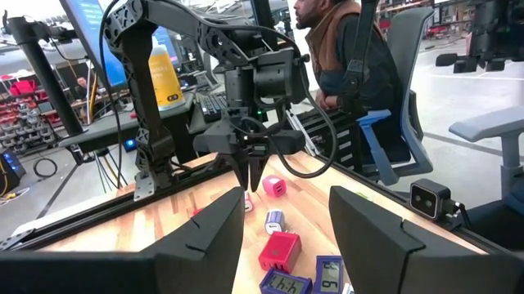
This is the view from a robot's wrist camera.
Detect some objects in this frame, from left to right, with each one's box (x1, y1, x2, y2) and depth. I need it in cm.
- red cube: [259, 231, 301, 274], 37.9 cm
- white and purple cube: [265, 209, 285, 234], 44.8 cm
- purple digital timer: [313, 256, 344, 294], 35.0 cm
- office chair: [358, 7, 434, 185], 104.1 cm
- black camera: [409, 179, 451, 220], 38.3 cm
- office chair: [449, 106, 524, 216], 70.9 cm

